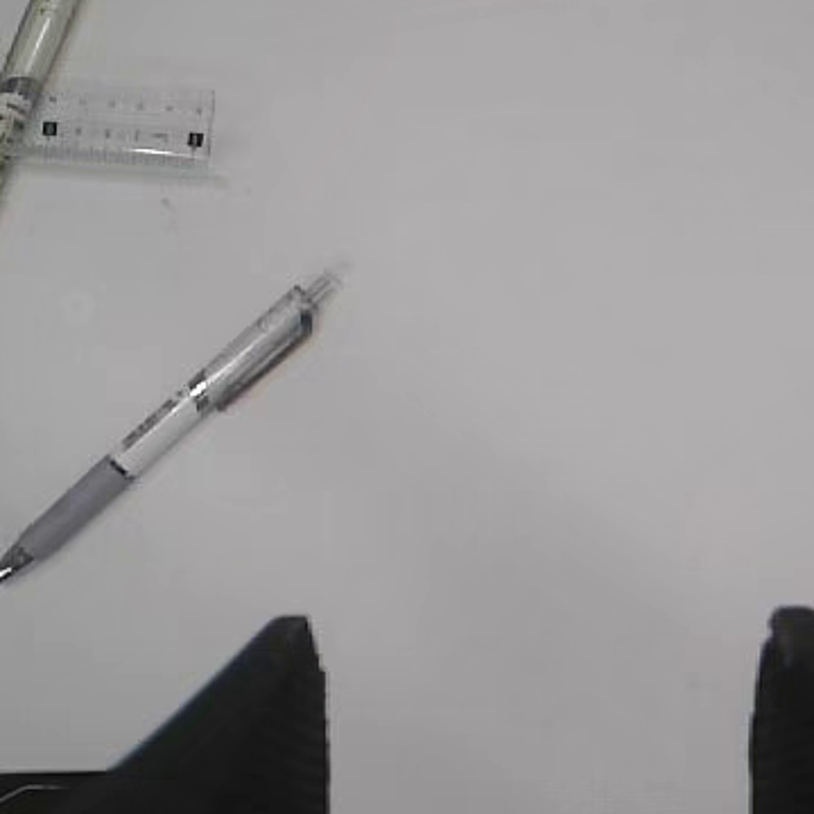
in-plane offset from the tool axis to the ruler near 89,120 = Left 14.9 cm / up 0.4 cm
TCP approach offset of the ruler near 89,120 = 30.0 cm
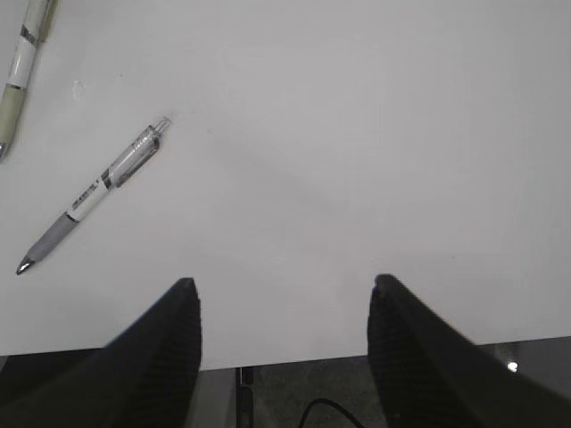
in-plane offset from the tool axis to the pale green pen near 22,62 = Left 17.1 cm / up 3.3 cm
TCP approach offset of the grey-grip pen near 94,194 = 18.5 cm
